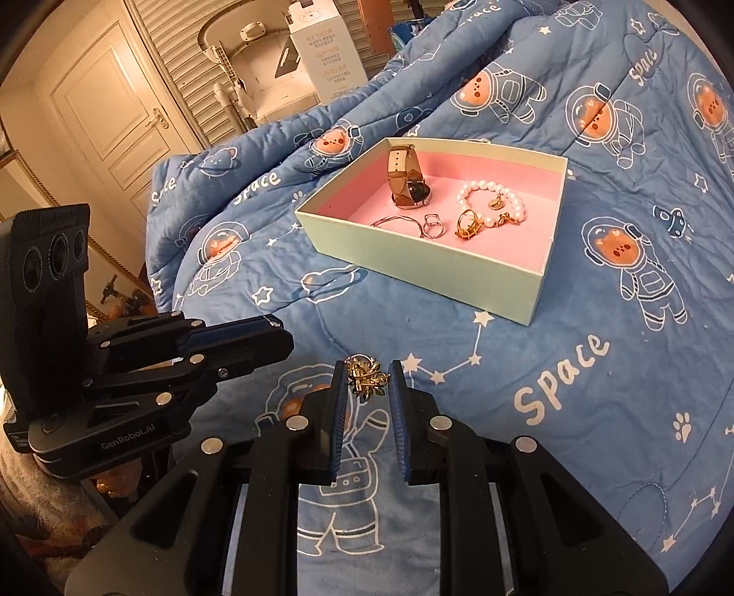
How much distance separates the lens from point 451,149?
0.248m

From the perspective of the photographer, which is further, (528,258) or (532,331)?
(528,258)

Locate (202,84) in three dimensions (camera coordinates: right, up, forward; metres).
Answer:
(-0.791, 1.017, 0.895)

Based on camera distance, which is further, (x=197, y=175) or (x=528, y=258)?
(x=197, y=175)

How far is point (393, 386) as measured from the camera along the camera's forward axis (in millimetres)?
103

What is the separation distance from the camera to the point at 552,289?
16.4 cm

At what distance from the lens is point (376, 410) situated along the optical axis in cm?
15.7

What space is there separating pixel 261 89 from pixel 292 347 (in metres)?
1.400

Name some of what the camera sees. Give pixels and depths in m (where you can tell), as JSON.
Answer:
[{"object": "pearl bracelet", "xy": [493, 204]}, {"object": "watch", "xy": [406, 183]}, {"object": "gold flower-shaped earring", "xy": [365, 377], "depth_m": 0.115}]

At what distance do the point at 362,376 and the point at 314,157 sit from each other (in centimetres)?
30.7

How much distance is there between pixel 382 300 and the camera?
8.07 inches

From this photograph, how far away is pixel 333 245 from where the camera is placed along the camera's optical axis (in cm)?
23.6

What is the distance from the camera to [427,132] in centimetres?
30.5

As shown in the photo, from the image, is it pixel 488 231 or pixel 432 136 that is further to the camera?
pixel 432 136

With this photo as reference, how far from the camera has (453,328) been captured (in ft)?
0.571

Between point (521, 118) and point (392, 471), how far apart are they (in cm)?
35.6

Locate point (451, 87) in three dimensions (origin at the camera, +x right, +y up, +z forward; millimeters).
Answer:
(112, 274, 285)

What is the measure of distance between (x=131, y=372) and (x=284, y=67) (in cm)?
70.1
